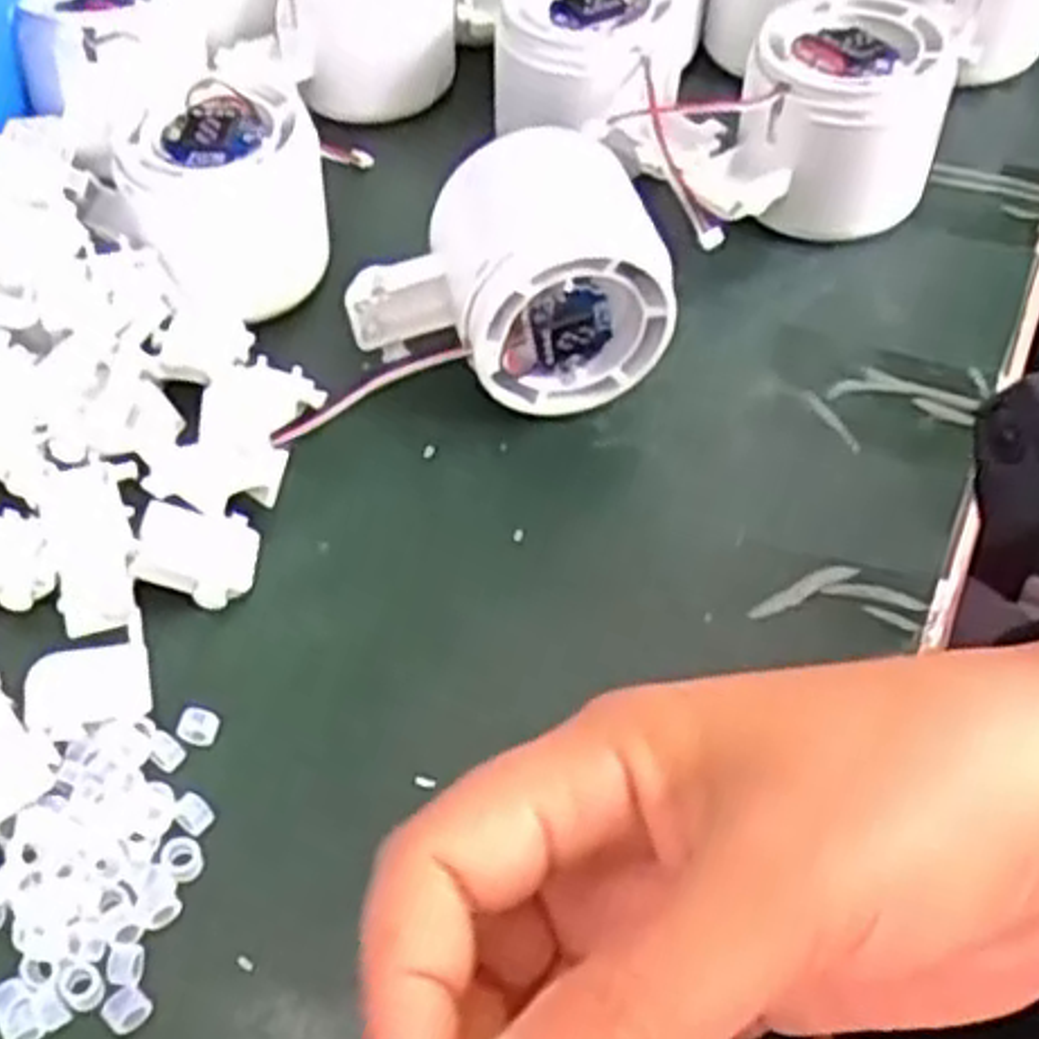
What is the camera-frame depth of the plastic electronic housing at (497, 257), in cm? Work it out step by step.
Opposite edges: (343, 296), (677, 294)
Physical span parallel to the image plane: about 9.2 cm
Apparent span = sqrt((677 - 343)^2 + (296 - 294)^2) = 334 px
Focal length: about 1290 px
Distance from the camera = focal length * physical span / apparent span = 1290 * 9.2 / 334 = 35.5 cm
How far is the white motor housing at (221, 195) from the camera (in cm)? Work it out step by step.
Opposite edges: (254, 64), (252, 326)
Physical span parallel to the image plane: about 7.6 cm
Apparent span = sqrt((254 - 252)^2 + (326 - 64)^2) = 262 px
Distance from the camera = focal length * physical span / apparent span = 1290 * 7.6 / 262 = 37.4 cm
